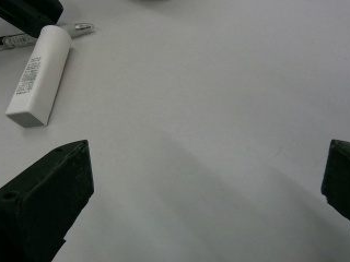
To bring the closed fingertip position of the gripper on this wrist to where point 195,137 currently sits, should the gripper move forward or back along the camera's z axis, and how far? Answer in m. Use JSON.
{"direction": "forward", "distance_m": 0.031}

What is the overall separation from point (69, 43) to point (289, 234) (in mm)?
219

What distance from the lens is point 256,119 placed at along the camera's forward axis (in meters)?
0.141

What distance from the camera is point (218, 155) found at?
134 millimetres

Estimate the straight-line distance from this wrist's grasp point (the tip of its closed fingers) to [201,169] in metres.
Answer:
0.025

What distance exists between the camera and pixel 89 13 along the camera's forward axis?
9.78 inches

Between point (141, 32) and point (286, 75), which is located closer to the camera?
point (286, 75)

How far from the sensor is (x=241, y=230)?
0.364 feet

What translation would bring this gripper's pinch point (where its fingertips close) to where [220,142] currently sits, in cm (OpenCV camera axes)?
(1.3, 0.0, 2.6)

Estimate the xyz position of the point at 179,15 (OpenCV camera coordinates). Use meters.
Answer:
(0.004, -0.104, 0.214)

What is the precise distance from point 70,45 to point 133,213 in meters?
0.166

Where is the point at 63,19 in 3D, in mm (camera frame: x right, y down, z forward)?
(-118, -119, 254)

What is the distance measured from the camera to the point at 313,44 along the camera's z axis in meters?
0.163

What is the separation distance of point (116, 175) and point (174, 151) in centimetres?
3.7

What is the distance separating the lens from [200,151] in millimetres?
138

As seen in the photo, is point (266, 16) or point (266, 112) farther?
point (266, 16)

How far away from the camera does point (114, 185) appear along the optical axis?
0.138 m

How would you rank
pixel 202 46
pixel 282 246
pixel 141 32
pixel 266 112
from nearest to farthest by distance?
1. pixel 282 246
2. pixel 266 112
3. pixel 202 46
4. pixel 141 32

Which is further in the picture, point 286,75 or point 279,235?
point 286,75

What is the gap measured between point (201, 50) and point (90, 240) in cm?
14.8

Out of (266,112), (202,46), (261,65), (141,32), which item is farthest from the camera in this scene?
(141,32)

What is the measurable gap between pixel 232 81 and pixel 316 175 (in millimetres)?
78

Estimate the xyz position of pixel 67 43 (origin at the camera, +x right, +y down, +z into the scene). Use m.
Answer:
(-0.093, -0.076, 0.208)

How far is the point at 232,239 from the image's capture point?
11.0cm

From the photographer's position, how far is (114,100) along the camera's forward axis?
0.174 m

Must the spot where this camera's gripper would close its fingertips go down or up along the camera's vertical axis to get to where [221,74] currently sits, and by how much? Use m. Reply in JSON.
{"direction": "up", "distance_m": 0.046}
